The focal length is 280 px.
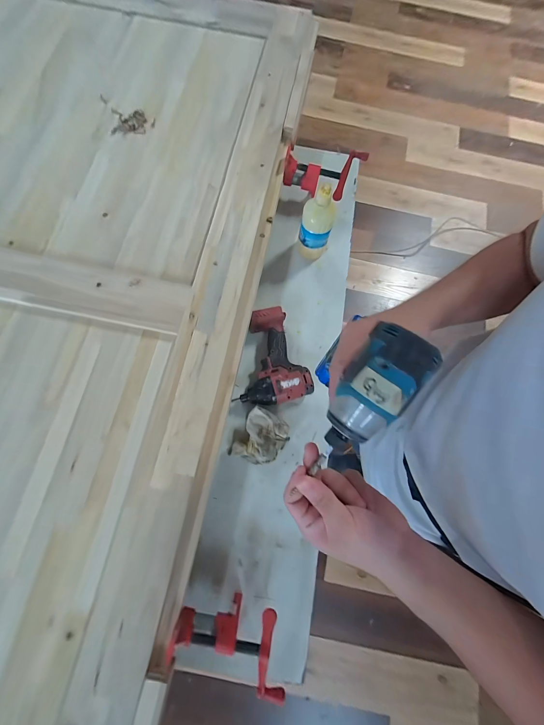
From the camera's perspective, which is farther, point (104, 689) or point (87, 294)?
point (87, 294)

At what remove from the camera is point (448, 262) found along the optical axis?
154.2 centimetres

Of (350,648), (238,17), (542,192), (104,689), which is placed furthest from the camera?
(542,192)

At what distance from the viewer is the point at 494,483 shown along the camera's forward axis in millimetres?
269

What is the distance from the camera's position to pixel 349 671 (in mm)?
1064

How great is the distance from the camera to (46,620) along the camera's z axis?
1.295ft

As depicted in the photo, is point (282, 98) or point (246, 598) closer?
point (246, 598)

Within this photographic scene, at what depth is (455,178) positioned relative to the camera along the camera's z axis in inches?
65.67

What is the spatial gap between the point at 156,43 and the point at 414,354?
3.581 ft

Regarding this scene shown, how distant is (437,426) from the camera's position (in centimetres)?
32.4

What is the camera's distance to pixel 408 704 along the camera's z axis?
1066mm

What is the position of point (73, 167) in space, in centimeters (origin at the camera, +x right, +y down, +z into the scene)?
(-46.2, -45.4, 63.9)

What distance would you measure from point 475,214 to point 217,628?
7.087 feet

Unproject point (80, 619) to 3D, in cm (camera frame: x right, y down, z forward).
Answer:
(-28.9, 38.8, 41.7)

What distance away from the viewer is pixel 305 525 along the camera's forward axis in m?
0.261

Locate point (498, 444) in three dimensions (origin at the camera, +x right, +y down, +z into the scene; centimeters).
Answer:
(23.3, 8.5, 28.4)

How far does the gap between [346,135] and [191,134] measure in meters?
1.589

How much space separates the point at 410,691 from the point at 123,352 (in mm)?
1643

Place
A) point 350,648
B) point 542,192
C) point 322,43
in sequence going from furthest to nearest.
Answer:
point 322,43 → point 542,192 → point 350,648

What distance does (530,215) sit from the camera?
1.577 m

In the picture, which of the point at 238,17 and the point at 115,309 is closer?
the point at 115,309

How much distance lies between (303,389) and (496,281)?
34.1 centimetres

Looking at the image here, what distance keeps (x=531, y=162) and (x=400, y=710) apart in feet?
9.375
